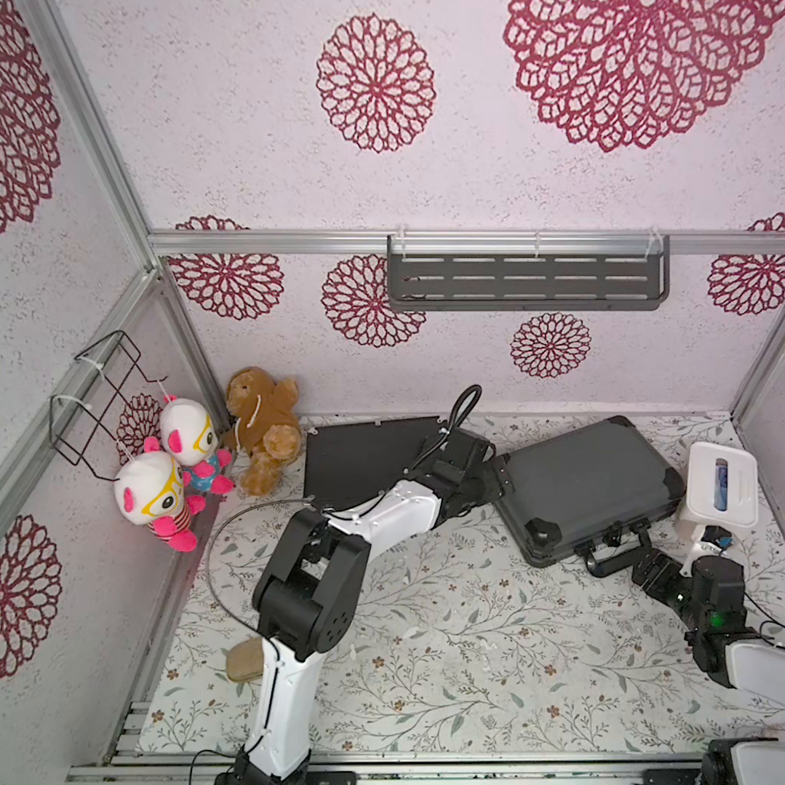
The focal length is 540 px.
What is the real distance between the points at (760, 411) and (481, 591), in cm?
77.9
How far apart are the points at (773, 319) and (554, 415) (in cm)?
47.9
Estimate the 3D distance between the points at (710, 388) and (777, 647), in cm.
77.1
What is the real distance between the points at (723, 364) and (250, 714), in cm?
114.0
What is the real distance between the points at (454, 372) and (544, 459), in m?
0.31
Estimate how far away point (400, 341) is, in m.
1.14
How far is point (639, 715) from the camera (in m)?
0.83
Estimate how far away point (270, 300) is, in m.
1.05
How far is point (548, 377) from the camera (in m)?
1.22
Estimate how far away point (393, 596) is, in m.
0.96
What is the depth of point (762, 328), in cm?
111.5
